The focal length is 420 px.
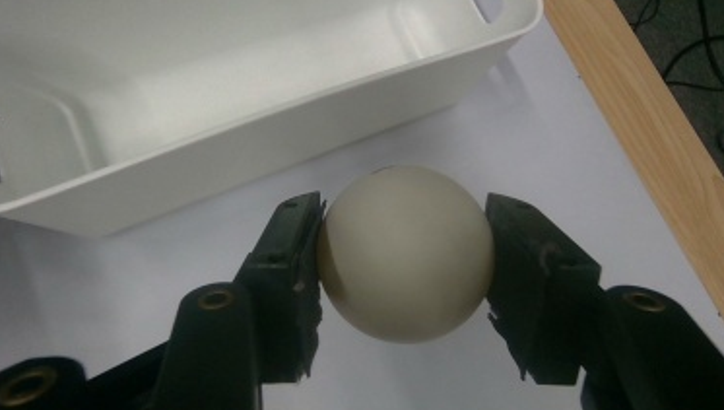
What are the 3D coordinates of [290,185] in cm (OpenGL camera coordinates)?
(-4.6, 1.2, -27.0)

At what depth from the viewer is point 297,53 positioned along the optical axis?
29.1 cm

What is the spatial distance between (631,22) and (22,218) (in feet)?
4.809

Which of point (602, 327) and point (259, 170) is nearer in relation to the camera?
point (602, 327)

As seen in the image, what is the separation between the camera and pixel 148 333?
235 mm

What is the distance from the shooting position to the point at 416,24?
12.13 inches

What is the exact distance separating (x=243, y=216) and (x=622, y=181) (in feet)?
0.901

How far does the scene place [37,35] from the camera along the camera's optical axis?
203 millimetres

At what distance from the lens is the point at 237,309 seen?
67 mm

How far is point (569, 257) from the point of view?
0.240ft

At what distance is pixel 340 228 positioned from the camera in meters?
0.093

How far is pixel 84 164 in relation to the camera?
0.823 ft

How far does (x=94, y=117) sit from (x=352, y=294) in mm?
245

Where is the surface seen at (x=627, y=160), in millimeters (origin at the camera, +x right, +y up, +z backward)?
(203, 34, -321)

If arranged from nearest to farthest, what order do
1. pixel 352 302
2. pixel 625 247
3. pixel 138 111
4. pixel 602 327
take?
pixel 602 327 < pixel 352 302 < pixel 138 111 < pixel 625 247

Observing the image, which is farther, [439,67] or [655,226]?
[655,226]

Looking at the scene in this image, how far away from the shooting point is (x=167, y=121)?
0.266 m

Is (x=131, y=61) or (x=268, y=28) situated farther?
(x=268, y=28)

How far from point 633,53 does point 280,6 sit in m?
0.308

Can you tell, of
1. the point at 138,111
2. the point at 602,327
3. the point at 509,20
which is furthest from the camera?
the point at 138,111

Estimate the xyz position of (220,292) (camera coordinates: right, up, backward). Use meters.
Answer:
(-0.024, -0.015, -0.071)

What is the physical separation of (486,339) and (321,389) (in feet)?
0.353

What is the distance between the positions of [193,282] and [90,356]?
0.212 ft
